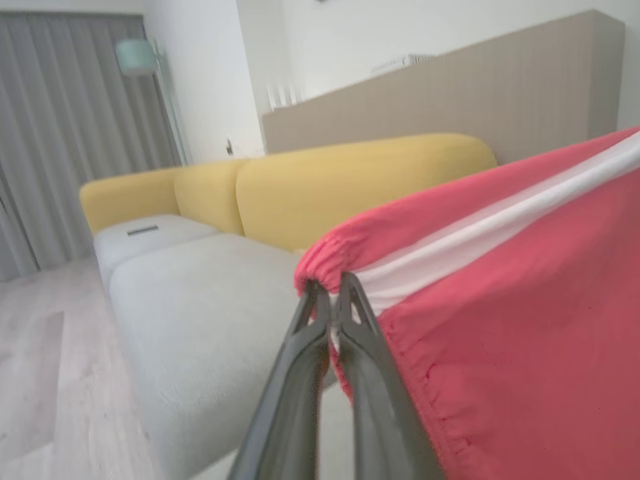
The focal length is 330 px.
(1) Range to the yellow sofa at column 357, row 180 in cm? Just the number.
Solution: 88.0
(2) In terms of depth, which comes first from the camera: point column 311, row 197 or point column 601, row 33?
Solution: point column 601, row 33
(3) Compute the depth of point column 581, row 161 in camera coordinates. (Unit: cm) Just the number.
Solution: 16.6
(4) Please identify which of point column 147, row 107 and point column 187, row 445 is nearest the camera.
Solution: point column 187, row 445
